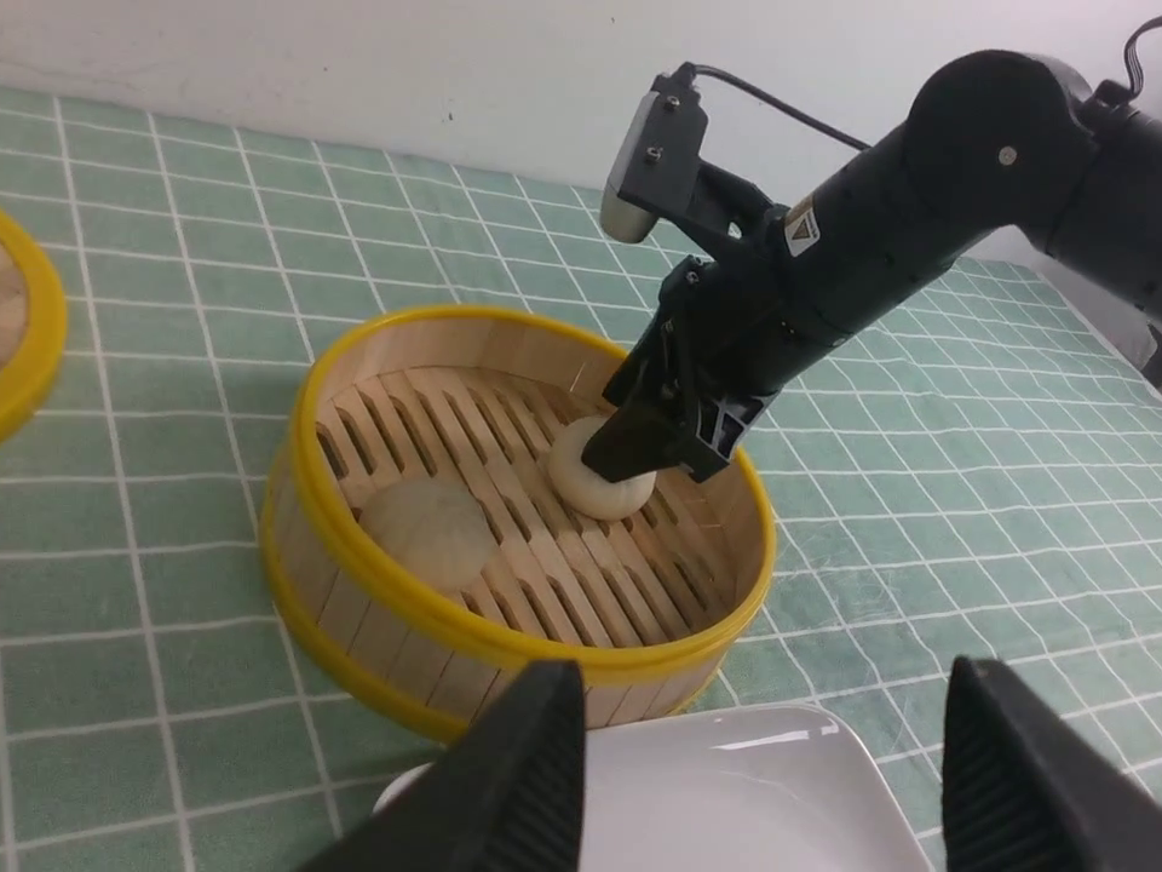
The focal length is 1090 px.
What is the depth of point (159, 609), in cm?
41.1
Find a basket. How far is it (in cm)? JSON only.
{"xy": [443, 395], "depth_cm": 53.3}
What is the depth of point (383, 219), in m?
0.67
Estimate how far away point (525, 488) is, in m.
0.51
